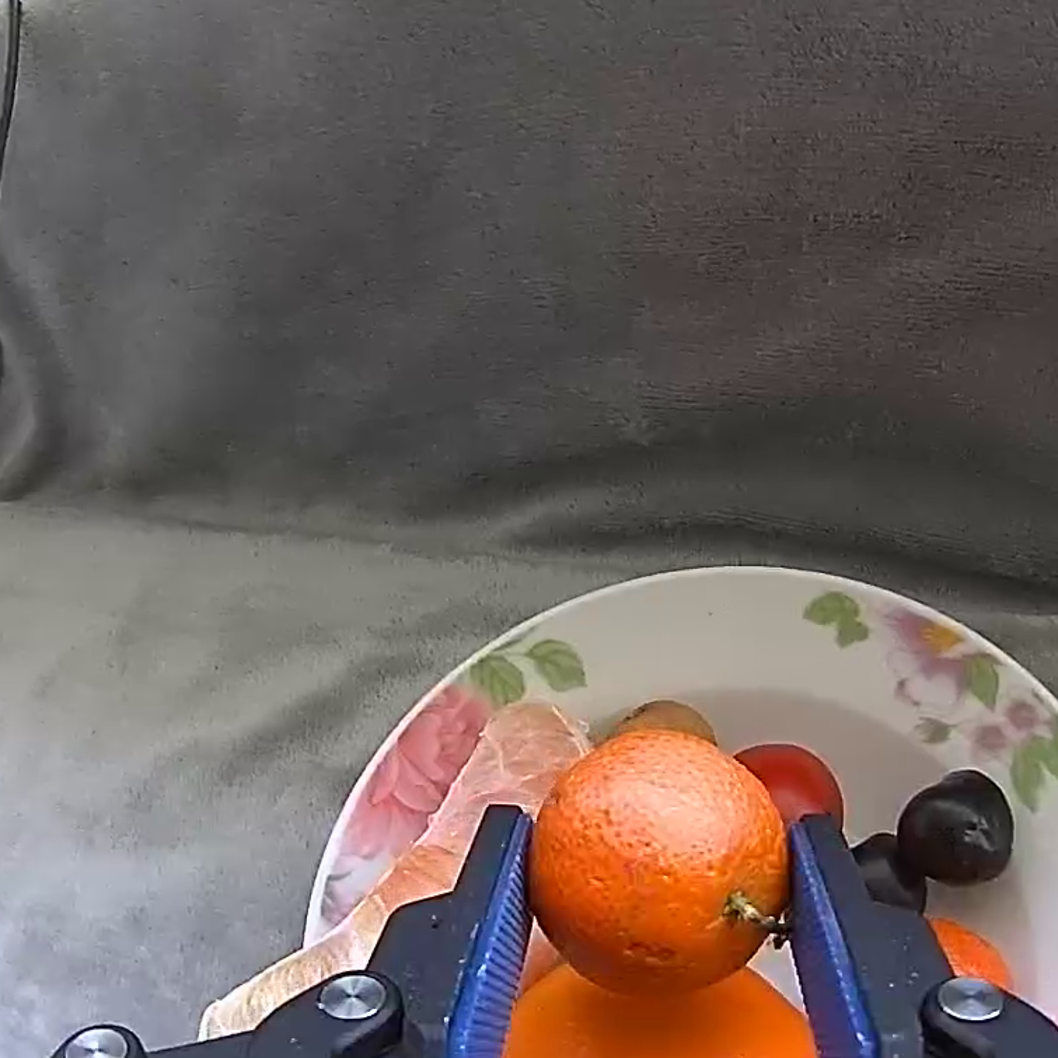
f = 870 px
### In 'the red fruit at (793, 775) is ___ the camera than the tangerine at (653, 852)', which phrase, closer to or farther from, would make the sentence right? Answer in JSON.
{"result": "farther from"}

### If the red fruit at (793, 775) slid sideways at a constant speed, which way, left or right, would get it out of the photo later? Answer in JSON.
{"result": "left"}

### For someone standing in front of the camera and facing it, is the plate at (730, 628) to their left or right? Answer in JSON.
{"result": "left"}

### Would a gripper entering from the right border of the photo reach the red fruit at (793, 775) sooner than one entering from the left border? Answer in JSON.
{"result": "yes"}

